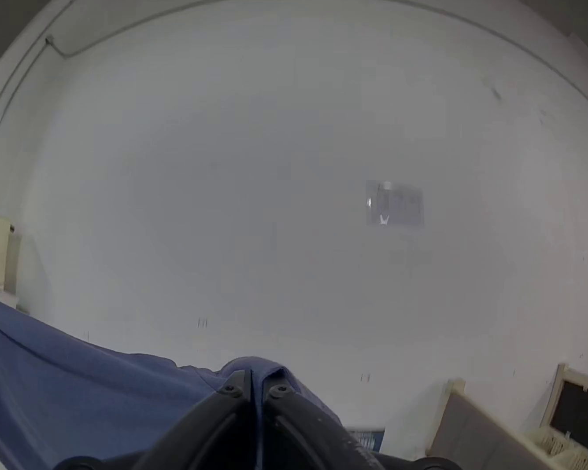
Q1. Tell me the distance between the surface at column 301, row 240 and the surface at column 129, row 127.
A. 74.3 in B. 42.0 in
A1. B

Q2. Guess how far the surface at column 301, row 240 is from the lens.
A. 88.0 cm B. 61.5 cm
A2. A

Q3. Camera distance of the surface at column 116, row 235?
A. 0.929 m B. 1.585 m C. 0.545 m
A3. A

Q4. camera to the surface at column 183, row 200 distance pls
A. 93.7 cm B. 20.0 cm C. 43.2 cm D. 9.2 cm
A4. A

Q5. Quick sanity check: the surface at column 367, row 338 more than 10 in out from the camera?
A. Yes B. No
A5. A

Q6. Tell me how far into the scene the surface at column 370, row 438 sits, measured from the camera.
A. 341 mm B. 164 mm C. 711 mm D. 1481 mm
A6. C

